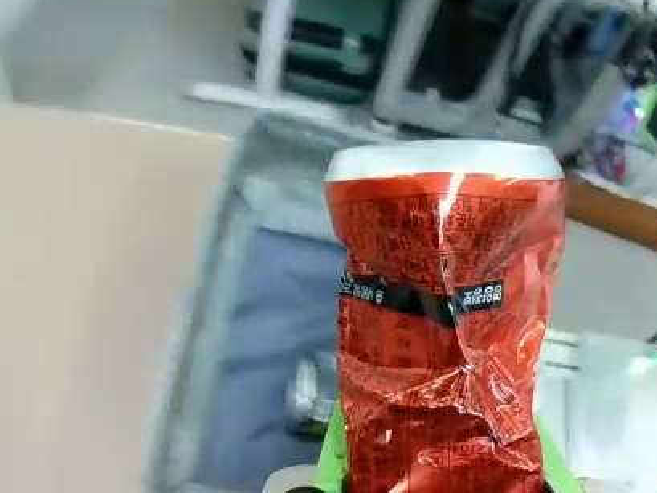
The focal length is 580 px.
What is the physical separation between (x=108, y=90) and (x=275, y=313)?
55.52 inches

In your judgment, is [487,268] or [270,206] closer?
[487,268]

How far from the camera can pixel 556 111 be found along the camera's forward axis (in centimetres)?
168.7

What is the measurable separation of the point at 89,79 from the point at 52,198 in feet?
4.35

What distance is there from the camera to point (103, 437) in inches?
14.66

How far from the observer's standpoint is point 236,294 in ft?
1.43

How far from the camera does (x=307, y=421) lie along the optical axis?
1.236 ft

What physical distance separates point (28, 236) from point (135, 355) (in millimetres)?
144

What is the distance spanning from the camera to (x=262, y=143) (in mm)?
428

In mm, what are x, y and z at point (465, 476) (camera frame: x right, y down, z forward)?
(27, 46, 107)

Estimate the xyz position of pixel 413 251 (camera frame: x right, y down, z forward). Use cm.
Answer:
(1.6, 0.1, 10.8)

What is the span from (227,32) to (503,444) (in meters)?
1.89

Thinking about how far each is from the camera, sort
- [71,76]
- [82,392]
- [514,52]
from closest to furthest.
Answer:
[82,392], [514,52], [71,76]

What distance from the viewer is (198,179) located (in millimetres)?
501

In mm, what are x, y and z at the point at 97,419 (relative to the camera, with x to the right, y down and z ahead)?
(-166, 118, 378)

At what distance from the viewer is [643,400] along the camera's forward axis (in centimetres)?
52.0

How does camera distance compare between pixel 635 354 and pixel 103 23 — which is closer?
pixel 635 354

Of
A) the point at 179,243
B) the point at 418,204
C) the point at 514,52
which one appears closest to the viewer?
the point at 418,204

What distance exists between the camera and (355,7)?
1.59m

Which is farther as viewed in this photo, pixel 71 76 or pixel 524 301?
pixel 71 76

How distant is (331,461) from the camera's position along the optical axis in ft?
0.40
